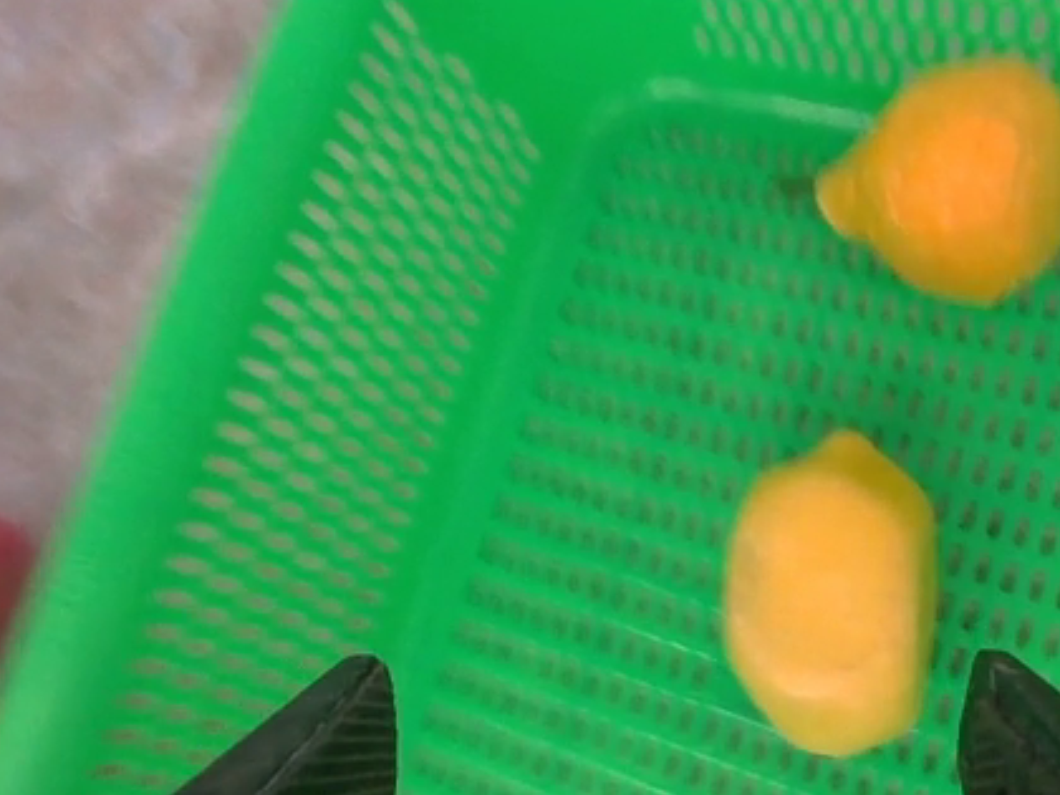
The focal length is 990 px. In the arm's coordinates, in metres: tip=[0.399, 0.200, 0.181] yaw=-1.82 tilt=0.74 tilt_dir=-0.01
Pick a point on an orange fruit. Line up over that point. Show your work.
Orange fruit: at (955, 177)
Going straight down, the gripper lands at: (798, 652)
Offset right in the image ≈ 0.039 m
Offset up in the image ≈ 0.100 m
Image right, in the arm's axes = (cos(yaw), sin(yaw)) = (cos(-1.82), sin(-1.82)) = (-0.247, -0.969)
Image up, in the arm's axes = (-sin(yaw), cos(yaw)) = (0.969, -0.247)
Move = offset right · image right + offset up · image up = 0.039 · (-0.247, -0.969) + 0.100 · (0.969, -0.247) = (0.087, -0.062) m
Goal = tip + move = (0.399, 0.200) + (0.087, -0.062) = (0.486, 0.138) m
Distance to move = √(0.087² + (-0.062)²) = 0.107 m
Lined up to begin with (within 0.02 m)? 0.107 ≥ 0.02, so no
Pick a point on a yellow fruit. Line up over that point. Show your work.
Yellow fruit: at (829, 596)
Going straight down, the gripper lands at: (798, 652)
Offset right in the image ≈ 0.007 m
Offset up in the image ≈ 0.011 m
Image right, in the arm's axes = (cos(yaw), sin(yaw)) = (cos(-1.82), sin(-1.82)) = (-0.247, -0.969)
Image up, in the arm's axes = (-sin(yaw), cos(yaw)) = (0.969, -0.247)
Move = offset right · image right + offset up · image up = 0.007 · (-0.247, -0.969) + 0.011 · (0.969, -0.247) = (0.009, -0.009) m
Goal = tip + move = (0.399, 0.200) + (0.009, -0.009) = (0.408, 0.191) m
Distance to move = √(0.009² + (-0.009)²) = 0.013 m
Lined up to begin with (within 0.02 m)? 0.013 < 0.02, so yes
